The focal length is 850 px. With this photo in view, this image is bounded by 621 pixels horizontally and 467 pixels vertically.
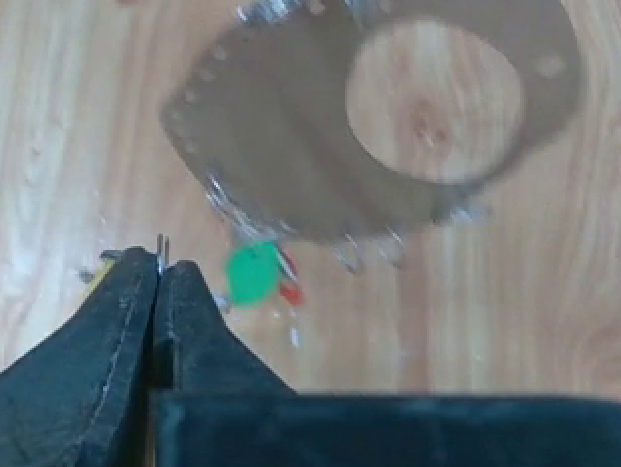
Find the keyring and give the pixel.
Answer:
(264, 130)

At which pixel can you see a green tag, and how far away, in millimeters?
(254, 275), 400 millimeters

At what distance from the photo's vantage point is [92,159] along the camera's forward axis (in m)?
0.406

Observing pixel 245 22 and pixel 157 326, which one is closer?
pixel 157 326

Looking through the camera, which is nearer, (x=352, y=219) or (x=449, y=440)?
(x=449, y=440)

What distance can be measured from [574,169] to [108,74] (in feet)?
0.774

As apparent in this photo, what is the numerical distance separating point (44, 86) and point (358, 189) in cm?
16.5

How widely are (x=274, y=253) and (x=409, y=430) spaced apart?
369 mm

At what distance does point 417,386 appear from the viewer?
0.395 m

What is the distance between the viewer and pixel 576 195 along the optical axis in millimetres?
432

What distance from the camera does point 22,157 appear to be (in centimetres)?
40.2

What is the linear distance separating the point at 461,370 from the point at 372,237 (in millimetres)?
72

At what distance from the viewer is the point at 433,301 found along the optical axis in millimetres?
407

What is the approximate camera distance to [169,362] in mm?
95

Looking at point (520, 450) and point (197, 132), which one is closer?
point (520, 450)

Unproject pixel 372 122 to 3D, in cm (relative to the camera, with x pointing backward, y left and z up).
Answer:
(-43.0, -2.9, 5.6)

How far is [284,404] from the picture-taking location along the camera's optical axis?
36 mm

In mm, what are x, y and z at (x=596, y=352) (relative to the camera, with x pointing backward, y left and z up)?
(-410, -127, -53)

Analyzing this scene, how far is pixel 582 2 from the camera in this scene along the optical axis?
46.6 cm
